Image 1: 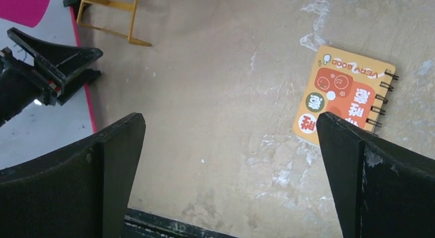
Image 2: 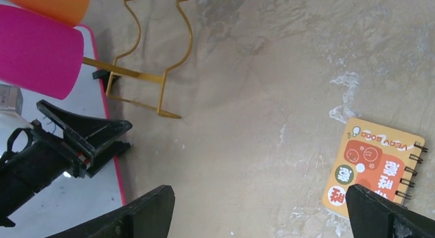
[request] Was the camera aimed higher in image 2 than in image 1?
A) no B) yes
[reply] B
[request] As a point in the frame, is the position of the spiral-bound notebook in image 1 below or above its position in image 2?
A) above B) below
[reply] A
